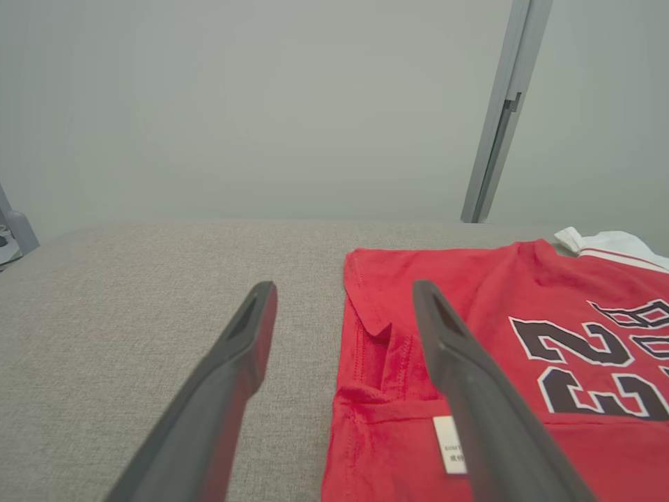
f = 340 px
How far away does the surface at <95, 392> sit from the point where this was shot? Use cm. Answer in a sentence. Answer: The estimated depth of the surface at <95, 392> from the camera is 21.6cm.
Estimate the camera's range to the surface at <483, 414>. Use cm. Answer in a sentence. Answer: In this image, the depth of the surface at <483, 414> is roughly 6.2cm.
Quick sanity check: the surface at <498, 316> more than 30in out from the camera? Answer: no
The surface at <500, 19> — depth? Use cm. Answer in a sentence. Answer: Along the camera's viewing axis, the surface at <500, 19> is 61.5cm out.
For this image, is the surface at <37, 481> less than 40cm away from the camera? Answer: yes
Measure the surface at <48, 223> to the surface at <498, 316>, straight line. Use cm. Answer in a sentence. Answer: The straight-line distance between the surface at <48, 223> and the surface at <498, 316> is 96.4cm.
